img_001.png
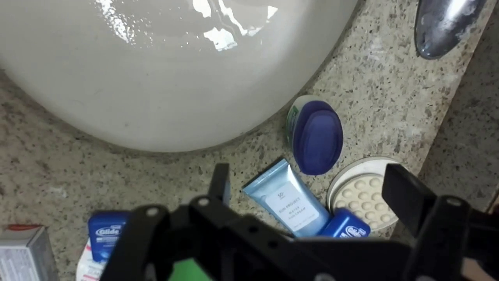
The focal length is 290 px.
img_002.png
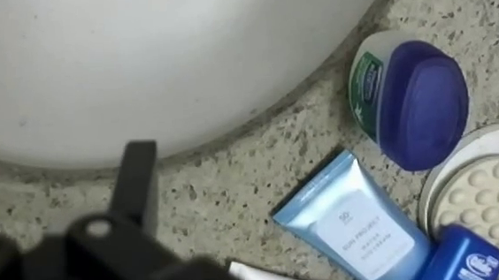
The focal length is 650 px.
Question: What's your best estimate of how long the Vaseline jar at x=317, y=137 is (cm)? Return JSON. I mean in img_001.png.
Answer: {"answer_cm": 6.2}

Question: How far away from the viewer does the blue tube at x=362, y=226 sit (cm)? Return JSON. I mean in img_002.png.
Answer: {"answer_cm": 33.9}

